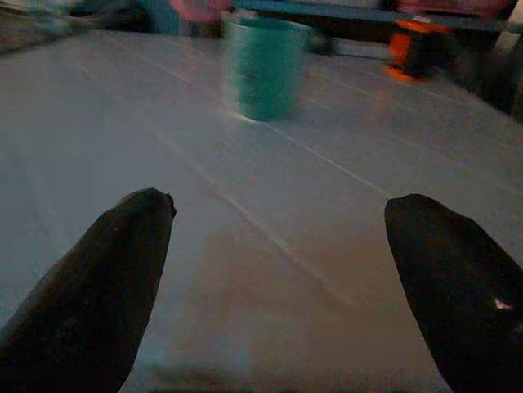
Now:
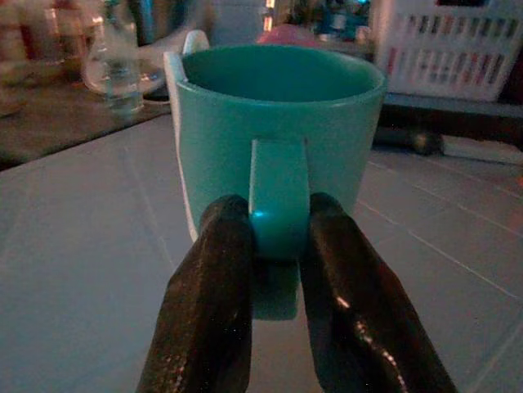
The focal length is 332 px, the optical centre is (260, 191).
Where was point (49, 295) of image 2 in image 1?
[63, 129]
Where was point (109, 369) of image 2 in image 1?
[119, 150]
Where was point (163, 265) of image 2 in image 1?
[133, 115]
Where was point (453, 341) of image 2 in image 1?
[312, 134]
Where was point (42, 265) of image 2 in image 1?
[48, 118]
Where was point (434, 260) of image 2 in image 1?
[312, 107]
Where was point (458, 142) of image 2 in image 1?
[349, 44]
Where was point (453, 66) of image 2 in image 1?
out of view
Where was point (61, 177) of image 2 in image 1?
[23, 75]
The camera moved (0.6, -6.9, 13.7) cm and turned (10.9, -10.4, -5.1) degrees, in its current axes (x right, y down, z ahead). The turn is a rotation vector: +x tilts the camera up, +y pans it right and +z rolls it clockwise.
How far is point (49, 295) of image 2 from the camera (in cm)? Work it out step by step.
Same point in image 1: (63, 129)
Lens distortion: small
With the camera's turn undone = (63, 129) rotated by (-10.9, 10.4, 5.1) degrees = (143, 182)
Parallax in y = 182 - 295 = -113 px
Pixels from centre = 182 - 191 = -9 px
Depth = (focal length * move down - pixels from centre * move ahead) / parallax = (332 * (-6.9) - (-9) * 13.7) / (-113) = (-2290.8 - (-123.3)) / (-113) = -2167.5 / (-113) = 19.2 cm
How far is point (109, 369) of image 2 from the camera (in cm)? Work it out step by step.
Same point in image 1: (119, 150)
Lens distortion: small
With the camera's turn undone = (119, 150) rotated by (-10.9, 10.4, 5.1) degrees = (188, 205)
Parallax in y = 205 - 369 = -164 px
Pixels from centre = 205 - 191 = 14 px
Depth = (focal length * move down - pixels from centre * move ahead) / parallax = (332 * (-6.9) - 14 * 13.7) / (-164) = (-2290.8 - 191.8) / (-164) = -2482.6 / (-164) = 15.1 cm
